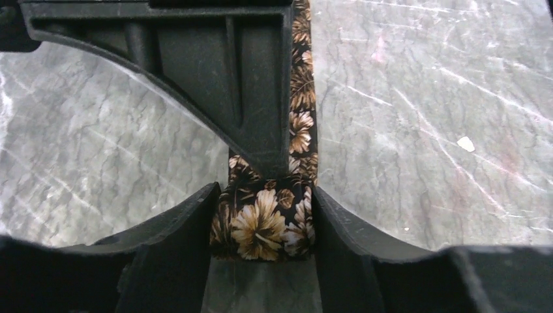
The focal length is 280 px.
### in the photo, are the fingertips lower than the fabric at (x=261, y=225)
no

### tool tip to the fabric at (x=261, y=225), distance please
around 0.034 metres

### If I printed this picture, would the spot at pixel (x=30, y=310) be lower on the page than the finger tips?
yes

